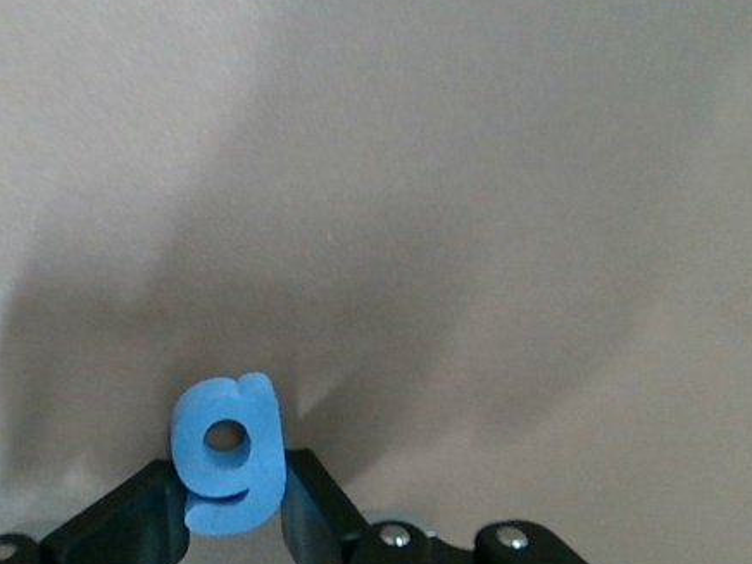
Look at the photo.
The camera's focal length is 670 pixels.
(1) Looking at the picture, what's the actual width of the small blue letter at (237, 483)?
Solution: 2.4 cm wide.
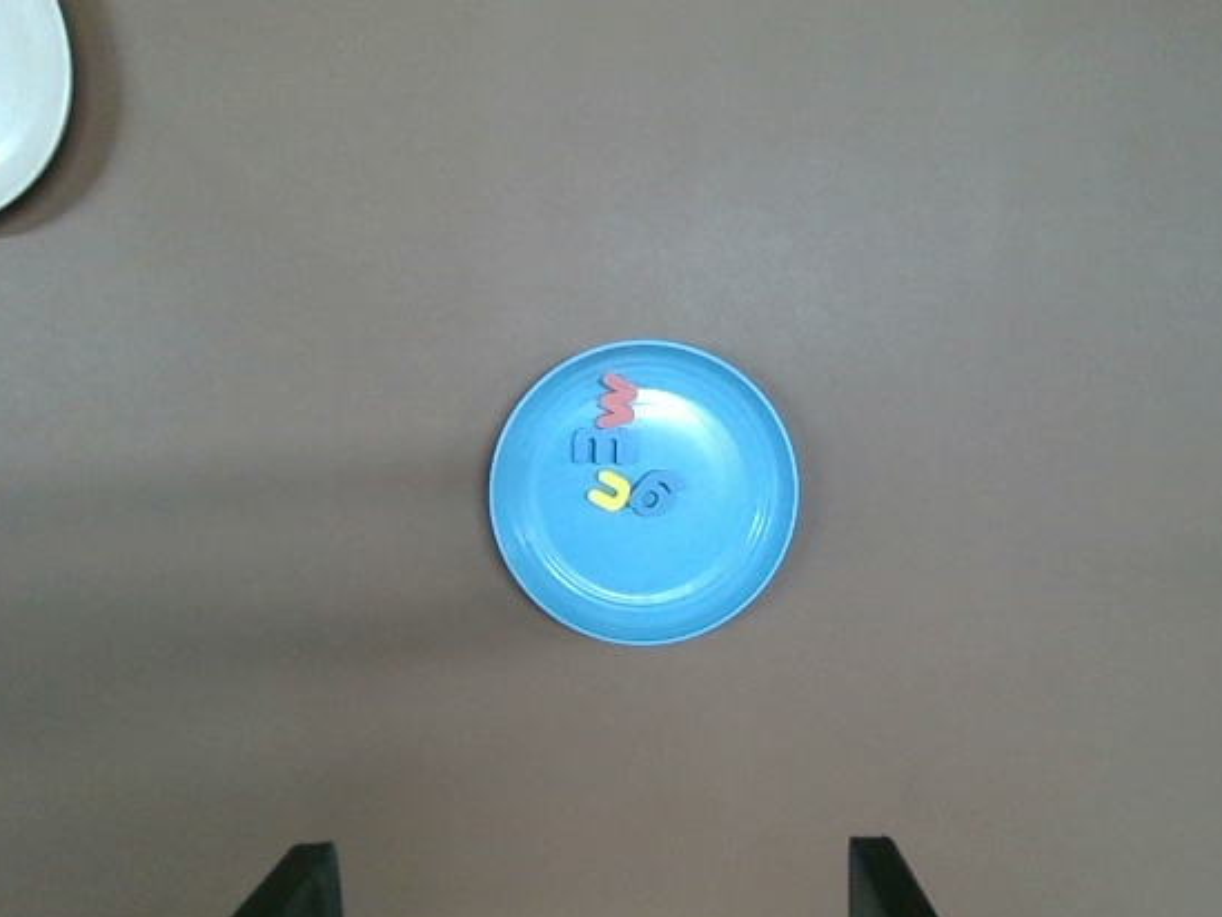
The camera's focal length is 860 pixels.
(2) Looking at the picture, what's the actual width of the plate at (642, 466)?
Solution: 19.7 cm wide.
